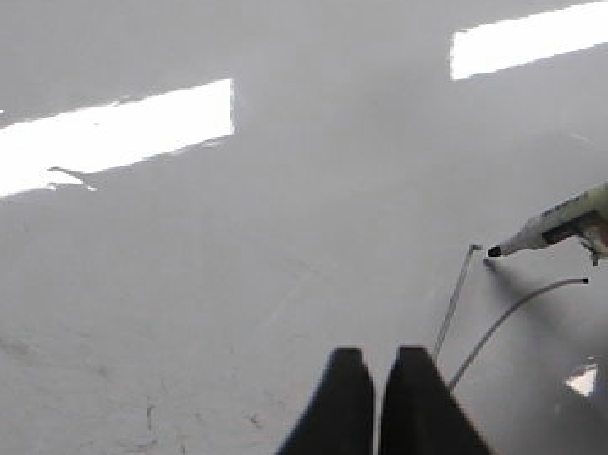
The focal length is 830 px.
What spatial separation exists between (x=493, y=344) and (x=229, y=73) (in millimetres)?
166

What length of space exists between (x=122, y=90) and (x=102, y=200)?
0.160ft

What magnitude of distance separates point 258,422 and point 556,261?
0.582ft

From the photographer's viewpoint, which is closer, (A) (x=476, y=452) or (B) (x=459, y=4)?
(A) (x=476, y=452)

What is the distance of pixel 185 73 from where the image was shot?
1.153 ft

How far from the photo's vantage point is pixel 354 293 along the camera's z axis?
34.6 centimetres

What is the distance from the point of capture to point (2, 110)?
0.31 m

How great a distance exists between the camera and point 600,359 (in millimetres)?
391

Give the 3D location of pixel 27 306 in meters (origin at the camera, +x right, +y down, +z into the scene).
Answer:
(-0.090, 0.026, 0.289)

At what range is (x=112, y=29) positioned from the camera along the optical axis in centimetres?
34.4

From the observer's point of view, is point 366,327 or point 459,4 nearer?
point 366,327

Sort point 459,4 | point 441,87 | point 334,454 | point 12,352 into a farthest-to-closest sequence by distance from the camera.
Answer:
point 459,4
point 441,87
point 12,352
point 334,454

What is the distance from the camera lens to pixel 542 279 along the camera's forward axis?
395 mm

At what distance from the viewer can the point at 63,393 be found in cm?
28.4

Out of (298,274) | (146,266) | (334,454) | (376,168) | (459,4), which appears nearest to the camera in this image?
(334,454)

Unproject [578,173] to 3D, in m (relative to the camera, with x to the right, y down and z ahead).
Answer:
(0.147, -0.029, 0.436)

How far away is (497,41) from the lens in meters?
0.45

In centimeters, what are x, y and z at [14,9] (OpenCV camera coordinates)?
(-11.0, -8.4, 32.8)

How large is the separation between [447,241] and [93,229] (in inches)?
6.19

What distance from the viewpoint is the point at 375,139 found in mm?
384

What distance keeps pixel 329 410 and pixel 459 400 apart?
266 millimetres

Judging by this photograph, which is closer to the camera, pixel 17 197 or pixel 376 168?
pixel 17 197

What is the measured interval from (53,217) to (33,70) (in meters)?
0.06
